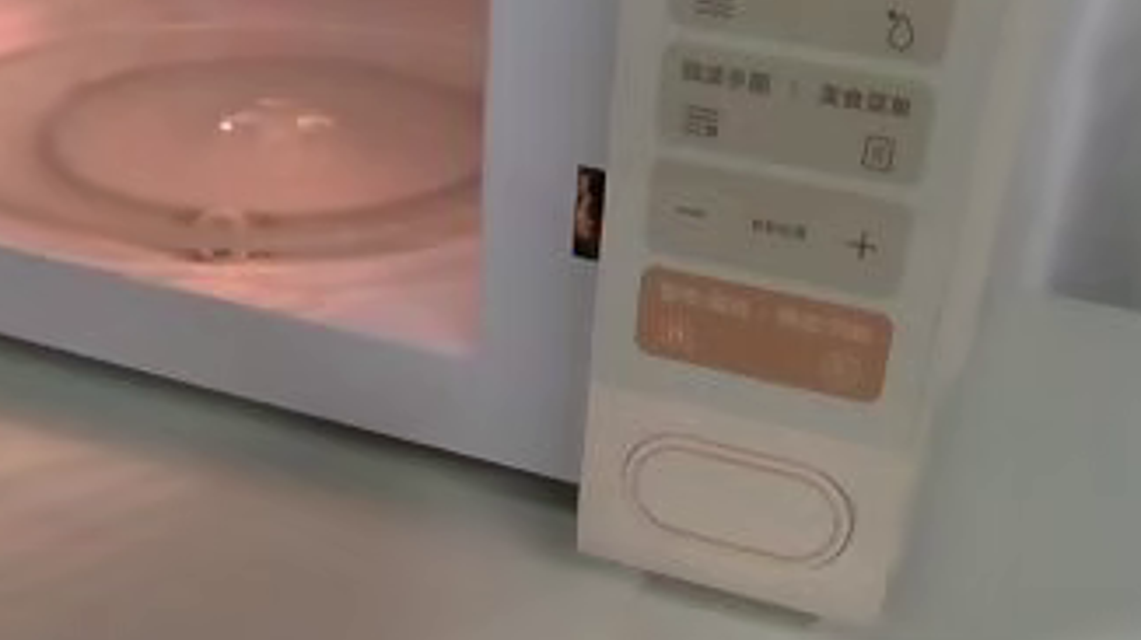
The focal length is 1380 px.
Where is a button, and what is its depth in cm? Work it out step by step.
Position in the image: (712, 491)
Endpoints: (626, 472), (850, 528)
Span in pixels = sqrt((850 - 626)**2 + (528 - 472)**2) = 231 px
Real span ~ 5.7 cm
Depth = focal length * real span / span in pixels = 1380 * 5.7 / 231 = 34.1 cm
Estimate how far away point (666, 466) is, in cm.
34.3
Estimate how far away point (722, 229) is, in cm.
31.0
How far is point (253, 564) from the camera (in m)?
0.369
